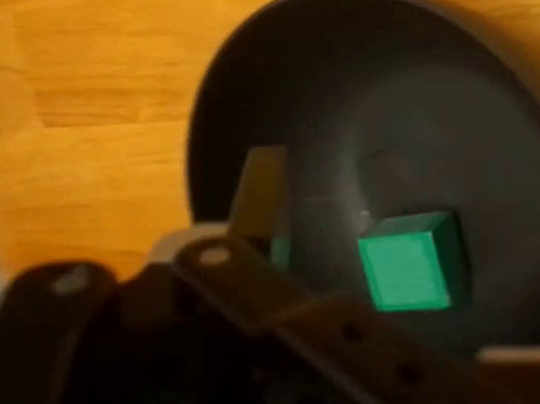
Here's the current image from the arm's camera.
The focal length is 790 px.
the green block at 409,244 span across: 41 mm.
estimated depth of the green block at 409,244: 307 mm.
